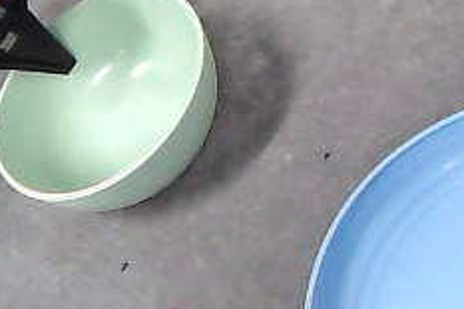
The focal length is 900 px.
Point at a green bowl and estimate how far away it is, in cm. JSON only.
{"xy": [110, 100], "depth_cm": 52.8}
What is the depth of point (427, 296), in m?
0.381
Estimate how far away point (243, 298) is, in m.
0.432
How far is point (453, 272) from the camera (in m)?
0.381
